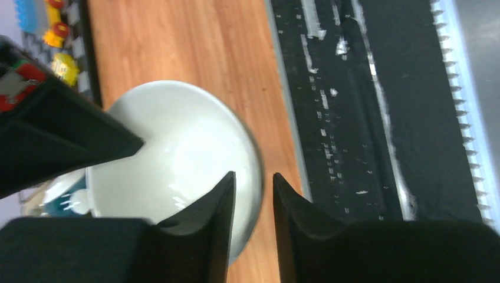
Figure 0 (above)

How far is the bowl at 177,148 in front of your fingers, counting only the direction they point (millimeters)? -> Around 39 millimeters
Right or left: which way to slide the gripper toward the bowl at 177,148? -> Left
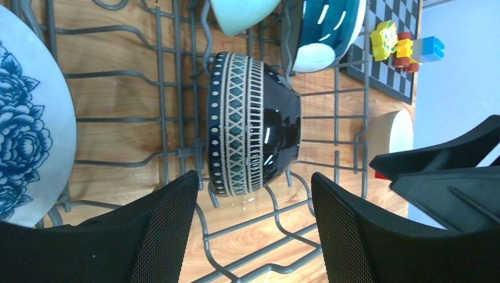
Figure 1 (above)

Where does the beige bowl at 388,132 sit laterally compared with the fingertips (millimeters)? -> Right: 211 millimeters
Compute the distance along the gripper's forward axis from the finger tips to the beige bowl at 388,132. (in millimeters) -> Around 195 millimeters
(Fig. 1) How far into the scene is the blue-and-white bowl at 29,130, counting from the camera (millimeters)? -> Around 92 millimeters
